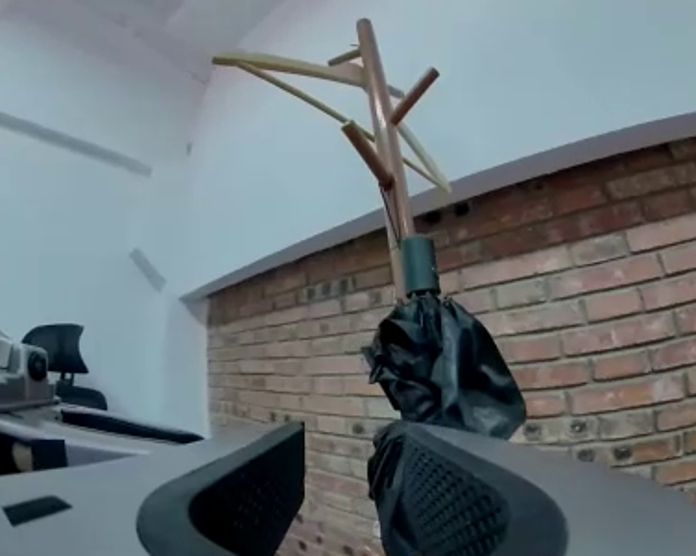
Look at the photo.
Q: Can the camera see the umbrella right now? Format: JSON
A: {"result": true}
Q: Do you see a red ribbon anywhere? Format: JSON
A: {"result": false}
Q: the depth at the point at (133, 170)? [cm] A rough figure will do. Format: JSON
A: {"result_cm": 121}
